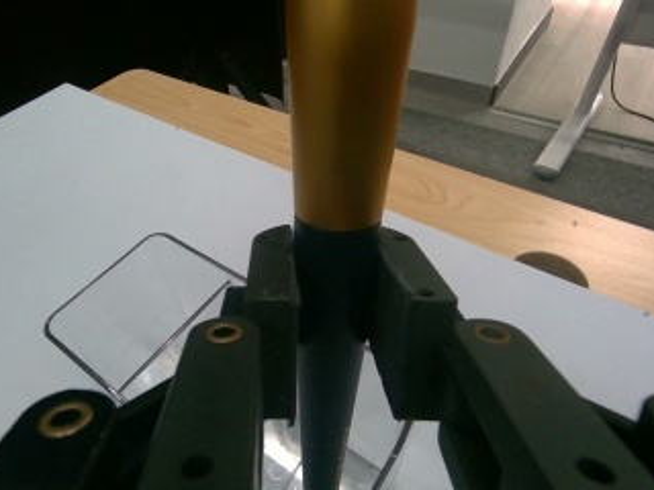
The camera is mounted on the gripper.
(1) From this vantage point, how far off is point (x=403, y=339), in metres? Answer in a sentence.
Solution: Its depth is about 0.078 meters.
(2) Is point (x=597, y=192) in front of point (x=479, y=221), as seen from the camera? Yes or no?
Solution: No.
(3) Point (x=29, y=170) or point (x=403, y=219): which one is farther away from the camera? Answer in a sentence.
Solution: I'd go with point (x=29, y=170).
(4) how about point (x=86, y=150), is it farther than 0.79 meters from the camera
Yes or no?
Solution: No.
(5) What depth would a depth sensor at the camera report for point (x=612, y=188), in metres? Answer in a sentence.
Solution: The depth is 1.313 meters.
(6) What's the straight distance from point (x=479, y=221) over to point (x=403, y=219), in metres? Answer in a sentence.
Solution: My estimate is 0.066 meters.
